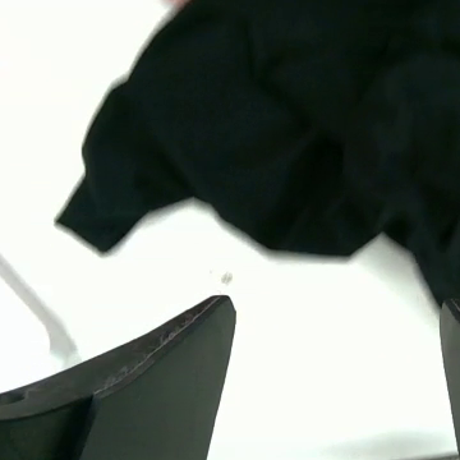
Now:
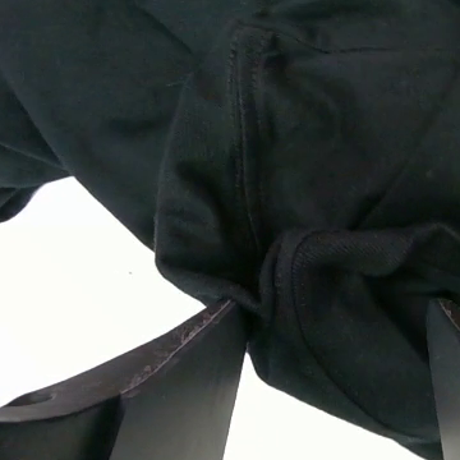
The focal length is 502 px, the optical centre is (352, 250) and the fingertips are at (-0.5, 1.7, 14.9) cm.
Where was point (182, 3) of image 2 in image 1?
[295, 73]
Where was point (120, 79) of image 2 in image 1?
[242, 126]
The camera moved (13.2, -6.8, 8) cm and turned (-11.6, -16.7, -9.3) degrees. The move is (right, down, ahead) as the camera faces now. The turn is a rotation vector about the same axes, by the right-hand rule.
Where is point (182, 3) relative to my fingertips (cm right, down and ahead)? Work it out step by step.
In image 1: (295, 73)
Lens distortion: small
Without the rotation = (295, 73) rotated by (11.6, 16.7, 9.3) degrees = (486, -52)
Parallax in x = 486 - 182 = 304 px
Pixels from centre = 486 - 352 = 134 px
Depth = (focal length · move right - pixels from centre · move ahead) / parallax = (502 · 13.2 - 134 · 8) / 304 = (6626.4 - 1072) / 304 = 5554.4 / 304 = 18.3 cm
Right of the camera ≈ -6.3 cm
Down from the camera ≈ -9.2 cm
Offset = (right, down, depth) - fingertips = (-6.3, -9.2, 18.3) - (-0.5, 1.7, 14.9) = (-5.8, -10.9, 3.4) cm
Would the fingertips close on that exact spot? no
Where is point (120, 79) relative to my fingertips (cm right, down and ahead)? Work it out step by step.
In image 1: (242, 126)
Lens distortion: small
Without the rotation = (242, 126) rotated by (11.6, 16.7, 9.3) degrees = (419, 8)
Parallax in x = 419 - 120 = 299 px
Pixels from centre = 419 - 352 = 67 px
Depth = (focal length · move right - pixels from centre · move ahead) / parallax = (502 · 13.2 - 67 · 8) / 299 = (6626.4 - 536) / 299 = 6090.4 / 299 = 20.4 cm
Right of the camera = (x - centre x) · depth / focal length = (120 - 352) · 20.4 / 502 = -9.4 cm
Down from the camera = (y - centre y) · depth / focal length = (79 - 250) · 20.4 / 502 = -6.9 cm
Offset = (right, down, depth) - fingertips = (-9.4, -6.9, 20.4) - (-0.5, 1.7, 14.9) = (-8.9, -8.6, 5.5) cm
Would the fingertips close on that exact spot? no
